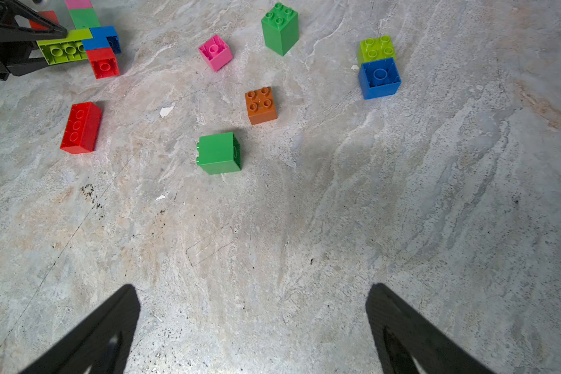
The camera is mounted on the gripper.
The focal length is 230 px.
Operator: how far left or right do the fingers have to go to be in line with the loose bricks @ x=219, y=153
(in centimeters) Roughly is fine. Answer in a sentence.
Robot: The TCP must translate sideways to align with the loose bricks @ x=219, y=153, by 3 centimeters left.
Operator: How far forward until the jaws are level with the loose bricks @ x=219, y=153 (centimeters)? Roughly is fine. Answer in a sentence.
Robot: The approach-axis offset between the TCP and the loose bricks @ x=219, y=153 is 17 centimeters.
